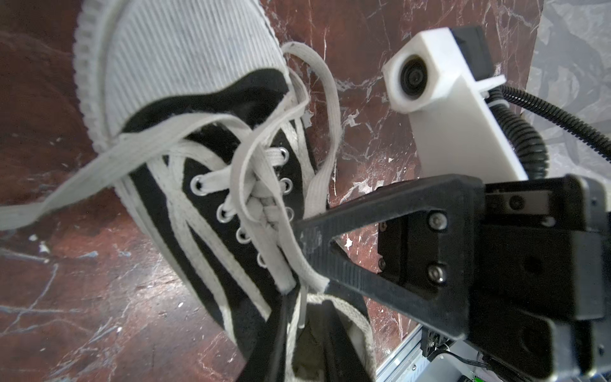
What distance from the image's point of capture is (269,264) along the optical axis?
10.0 centimetres

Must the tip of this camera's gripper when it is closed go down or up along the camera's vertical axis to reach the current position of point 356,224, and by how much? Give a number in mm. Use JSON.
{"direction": "up", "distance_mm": 37}

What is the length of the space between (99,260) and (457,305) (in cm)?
17.2

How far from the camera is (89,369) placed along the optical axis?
0.118 m

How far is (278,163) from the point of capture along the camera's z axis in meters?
0.107

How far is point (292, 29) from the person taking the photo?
143mm

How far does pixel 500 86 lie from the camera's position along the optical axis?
0.125 meters

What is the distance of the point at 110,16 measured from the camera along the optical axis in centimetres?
7.0

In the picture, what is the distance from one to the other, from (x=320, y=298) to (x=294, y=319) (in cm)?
2.4

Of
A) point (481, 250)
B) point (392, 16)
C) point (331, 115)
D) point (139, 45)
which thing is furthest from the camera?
point (392, 16)

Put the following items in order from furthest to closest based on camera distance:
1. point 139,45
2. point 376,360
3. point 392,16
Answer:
1. point 376,360
2. point 392,16
3. point 139,45

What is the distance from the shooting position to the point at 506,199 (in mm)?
95

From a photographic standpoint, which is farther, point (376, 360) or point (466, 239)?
point (376, 360)

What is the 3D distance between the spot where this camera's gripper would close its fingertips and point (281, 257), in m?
0.025

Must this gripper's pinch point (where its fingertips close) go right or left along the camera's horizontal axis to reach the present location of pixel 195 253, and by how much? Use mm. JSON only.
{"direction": "left", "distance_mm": 46}

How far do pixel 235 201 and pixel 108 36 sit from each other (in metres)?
0.066

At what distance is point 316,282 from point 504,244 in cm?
7.9

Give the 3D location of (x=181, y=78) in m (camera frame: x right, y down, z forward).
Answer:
(-0.048, -0.041, 0.083)

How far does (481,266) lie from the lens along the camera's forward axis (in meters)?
0.095

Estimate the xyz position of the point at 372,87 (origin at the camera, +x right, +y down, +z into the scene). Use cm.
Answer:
(6.2, -8.7, 19.5)

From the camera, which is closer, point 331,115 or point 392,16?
point 331,115

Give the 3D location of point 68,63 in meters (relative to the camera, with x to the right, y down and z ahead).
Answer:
(-0.101, -0.051, 0.091)

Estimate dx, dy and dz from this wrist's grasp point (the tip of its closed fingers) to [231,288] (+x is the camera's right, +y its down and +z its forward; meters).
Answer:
(-0.033, -0.009, 0.005)

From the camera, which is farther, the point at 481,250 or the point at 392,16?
the point at 392,16

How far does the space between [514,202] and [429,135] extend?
54 millimetres

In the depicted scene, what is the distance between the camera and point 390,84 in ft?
0.425

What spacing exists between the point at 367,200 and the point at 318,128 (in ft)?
0.299
